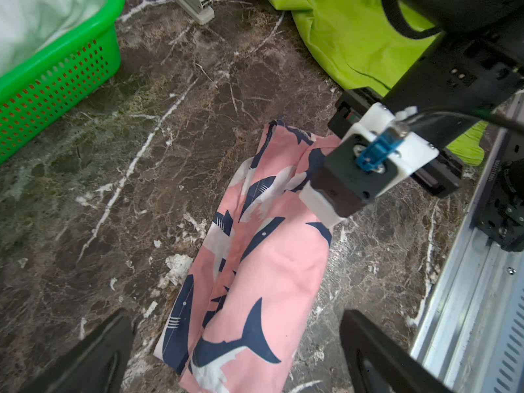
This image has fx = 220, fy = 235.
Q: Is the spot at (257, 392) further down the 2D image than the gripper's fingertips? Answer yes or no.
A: Yes.
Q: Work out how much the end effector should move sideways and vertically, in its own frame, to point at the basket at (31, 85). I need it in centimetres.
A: Move the gripper 20.7cm left and 8.1cm up.
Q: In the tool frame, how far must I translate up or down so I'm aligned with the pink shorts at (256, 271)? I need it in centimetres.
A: Shift 5.7cm down.
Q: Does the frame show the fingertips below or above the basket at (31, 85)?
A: The fingertips appear below the basket at (31, 85) in the frame.
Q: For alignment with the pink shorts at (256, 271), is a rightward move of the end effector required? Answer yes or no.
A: Yes
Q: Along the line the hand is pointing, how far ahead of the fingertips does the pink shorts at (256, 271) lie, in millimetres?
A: Around 83mm forward.
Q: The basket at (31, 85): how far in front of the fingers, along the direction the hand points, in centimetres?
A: Something like 18.1cm.
